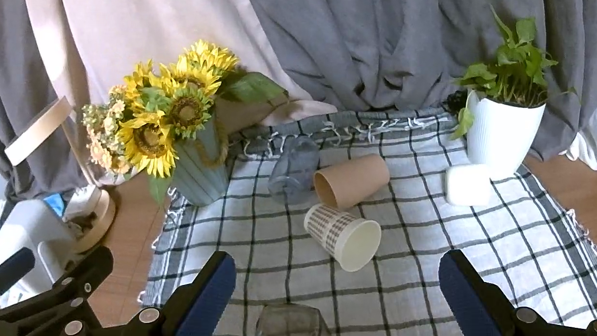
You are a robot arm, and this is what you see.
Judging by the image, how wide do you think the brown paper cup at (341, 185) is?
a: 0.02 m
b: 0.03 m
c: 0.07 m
c
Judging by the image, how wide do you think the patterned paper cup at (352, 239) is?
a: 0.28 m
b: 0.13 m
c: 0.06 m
c
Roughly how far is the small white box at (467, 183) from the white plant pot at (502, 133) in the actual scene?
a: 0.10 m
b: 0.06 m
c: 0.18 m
a
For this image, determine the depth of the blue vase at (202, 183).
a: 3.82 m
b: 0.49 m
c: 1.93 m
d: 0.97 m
b
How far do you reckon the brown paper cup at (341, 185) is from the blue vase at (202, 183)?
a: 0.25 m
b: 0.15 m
a
